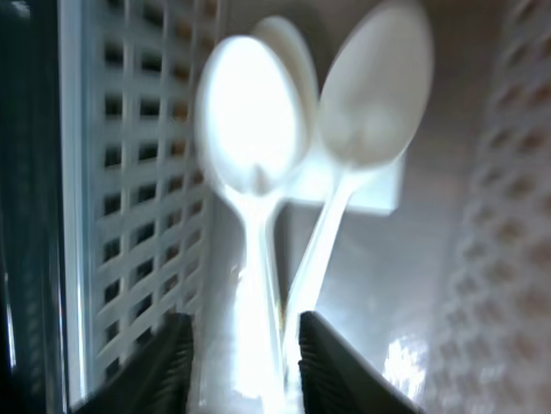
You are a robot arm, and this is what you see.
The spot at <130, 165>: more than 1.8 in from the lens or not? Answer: yes
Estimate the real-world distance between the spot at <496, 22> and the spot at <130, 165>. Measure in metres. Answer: 0.137
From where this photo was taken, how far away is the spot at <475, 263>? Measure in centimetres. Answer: 15.9
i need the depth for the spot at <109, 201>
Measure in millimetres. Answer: 100
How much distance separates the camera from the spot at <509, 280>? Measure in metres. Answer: 0.147
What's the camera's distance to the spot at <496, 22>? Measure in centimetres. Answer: 14.0
